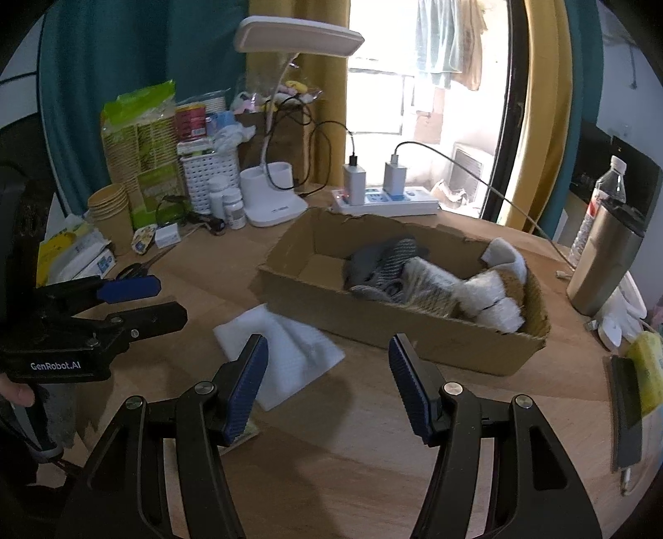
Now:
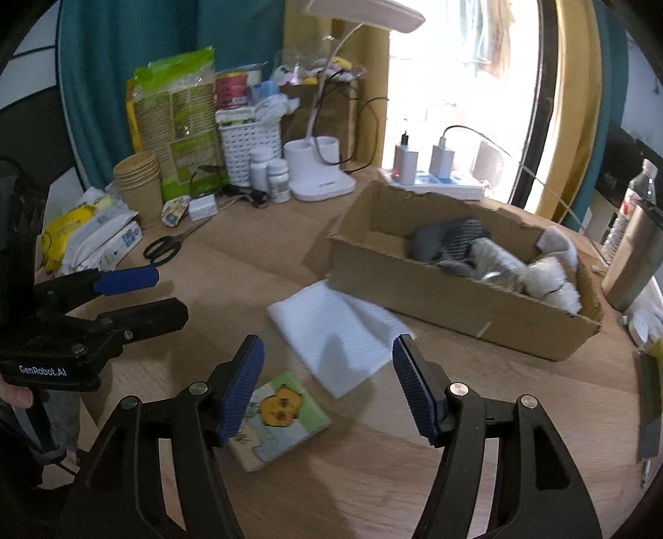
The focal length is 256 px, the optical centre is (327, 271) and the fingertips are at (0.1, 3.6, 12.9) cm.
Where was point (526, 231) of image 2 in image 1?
[469, 246]
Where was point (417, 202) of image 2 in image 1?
[355, 224]
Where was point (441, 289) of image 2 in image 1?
[358, 312]
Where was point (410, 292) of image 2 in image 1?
[333, 314]
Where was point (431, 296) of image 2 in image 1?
[351, 318]
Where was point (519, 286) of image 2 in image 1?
[452, 304]
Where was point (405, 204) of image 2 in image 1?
[343, 227]
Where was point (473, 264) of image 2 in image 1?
[401, 284]
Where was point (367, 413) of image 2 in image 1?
[295, 424]
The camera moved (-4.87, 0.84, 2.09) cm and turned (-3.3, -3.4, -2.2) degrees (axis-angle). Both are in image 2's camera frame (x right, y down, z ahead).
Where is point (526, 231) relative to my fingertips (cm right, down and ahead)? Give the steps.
In image 1: (469, 246)
Lens distortion: too large to triangulate
Estimated depth ≈ 21.8 cm
Right of the camera ≈ 22.2 cm
Down from the camera ≈ -4.4 cm
Offset = (right, down, depth) − fingertips = (22.2, -4.4, 21.8) − (0.1, 3.6, 12.9) = (22.1, -8.0, 8.9) cm
Between the fingers? no
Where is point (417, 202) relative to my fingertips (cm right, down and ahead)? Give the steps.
In image 1: (355, 224)
Lens distortion: too large to triangulate
Estimated depth ≈ 26.5 cm
Right of the camera ≈ 10.0 cm
Down from the camera ≈ -7.7 cm
Offset = (right, down, depth) − fingertips = (10.0, -7.7, 26.5) − (0.1, 3.6, 12.9) = (9.9, -11.3, 13.6) cm
Between the fingers? no
